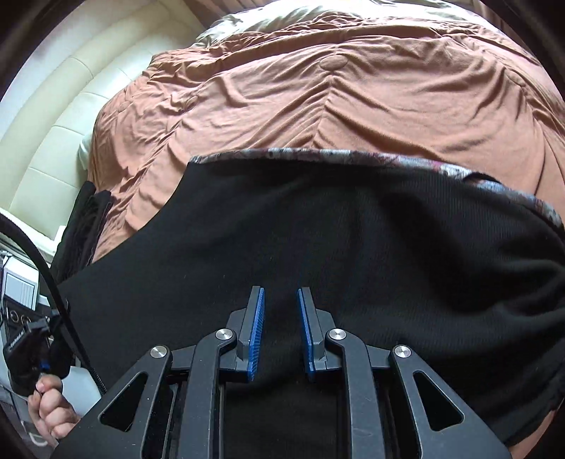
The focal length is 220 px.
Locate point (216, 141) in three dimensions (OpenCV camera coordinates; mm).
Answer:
(-108, -170, 352)

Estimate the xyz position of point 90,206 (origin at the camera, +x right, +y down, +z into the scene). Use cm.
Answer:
(-47.3, -8.7, 41.3)

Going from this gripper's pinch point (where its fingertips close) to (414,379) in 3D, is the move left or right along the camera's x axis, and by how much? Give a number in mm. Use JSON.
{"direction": "right", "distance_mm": 45}

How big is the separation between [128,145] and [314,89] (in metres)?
0.557

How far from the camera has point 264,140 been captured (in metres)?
0.290

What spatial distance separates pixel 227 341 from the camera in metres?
0.075

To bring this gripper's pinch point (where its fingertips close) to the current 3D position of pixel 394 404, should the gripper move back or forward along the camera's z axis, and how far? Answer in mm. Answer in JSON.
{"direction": "back", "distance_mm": 79}

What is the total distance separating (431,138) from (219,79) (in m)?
0.502

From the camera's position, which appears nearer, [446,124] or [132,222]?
[446,124]

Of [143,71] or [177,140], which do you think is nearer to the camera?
[177,140]

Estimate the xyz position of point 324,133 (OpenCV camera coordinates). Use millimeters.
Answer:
(56, -130, 250)

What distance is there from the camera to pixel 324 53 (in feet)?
1.042

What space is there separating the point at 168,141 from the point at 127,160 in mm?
183

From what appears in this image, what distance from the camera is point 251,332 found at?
83 mm

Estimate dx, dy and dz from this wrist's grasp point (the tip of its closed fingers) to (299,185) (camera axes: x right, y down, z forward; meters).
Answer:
(0.018, -0.087, 0.076)

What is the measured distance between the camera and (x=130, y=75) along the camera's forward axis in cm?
71.0

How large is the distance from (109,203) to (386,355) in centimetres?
64.8

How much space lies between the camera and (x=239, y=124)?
0.349 m

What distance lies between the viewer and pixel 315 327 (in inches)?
3.28

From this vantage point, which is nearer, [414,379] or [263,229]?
[414,379]

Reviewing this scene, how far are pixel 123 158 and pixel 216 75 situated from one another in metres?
0.361

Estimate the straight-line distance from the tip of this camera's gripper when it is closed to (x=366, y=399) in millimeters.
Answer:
85

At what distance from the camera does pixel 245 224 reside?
211 mm

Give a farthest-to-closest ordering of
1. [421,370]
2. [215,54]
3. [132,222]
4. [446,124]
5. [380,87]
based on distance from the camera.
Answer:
[215,54], [132,222], [380,87], [446,124], [421,370]

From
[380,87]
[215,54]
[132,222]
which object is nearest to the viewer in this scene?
[380,87]

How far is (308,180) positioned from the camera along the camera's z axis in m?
0.203
